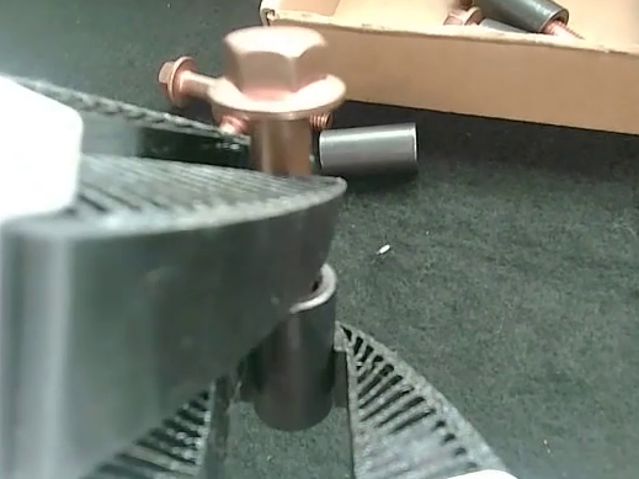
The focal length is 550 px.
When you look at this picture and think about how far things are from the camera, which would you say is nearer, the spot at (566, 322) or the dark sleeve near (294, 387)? The dark sleeve near (294, 387).
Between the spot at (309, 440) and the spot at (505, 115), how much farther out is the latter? Roughly 4.2 centimeters.
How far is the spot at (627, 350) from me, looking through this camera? Roughly 16.4 centimeters.
